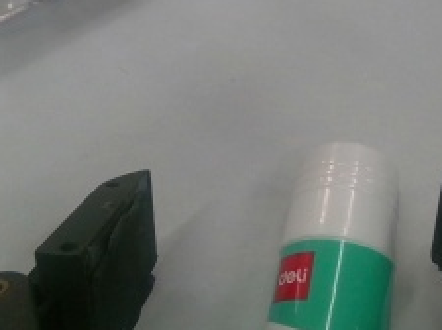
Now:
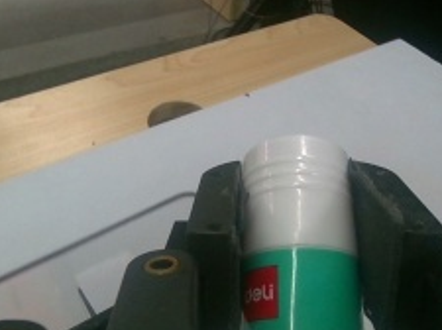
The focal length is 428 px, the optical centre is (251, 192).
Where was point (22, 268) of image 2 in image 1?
out of view
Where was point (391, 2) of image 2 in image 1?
out of view
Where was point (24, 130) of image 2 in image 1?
out of view
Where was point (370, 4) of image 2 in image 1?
out of view
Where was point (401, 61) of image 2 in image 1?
out of view
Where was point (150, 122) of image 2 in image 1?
out of view
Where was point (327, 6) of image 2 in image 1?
out of view
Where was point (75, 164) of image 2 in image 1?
out of view
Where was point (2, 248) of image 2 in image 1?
out of view
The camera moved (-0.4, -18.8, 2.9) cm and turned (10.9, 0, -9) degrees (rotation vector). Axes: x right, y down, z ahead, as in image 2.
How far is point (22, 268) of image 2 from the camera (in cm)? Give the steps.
In image 1: out of view, so can't triangulate
Depth by eye ≈ 22.0 cm
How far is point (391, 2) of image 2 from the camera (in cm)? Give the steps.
In image 1: out of view, so can't triangulate
Depth by eye ≈ 110.4 cm
